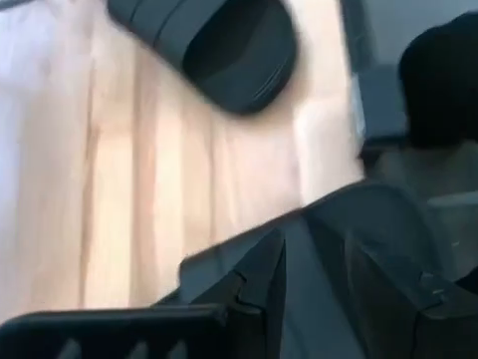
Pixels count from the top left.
lateral move to align with the dark slide located at [225, 40] (cm) ... left 5.7
jaw tips to the dark slide located at [225, 40] forward along the gripper's pointing direction (cm) ... 16.7
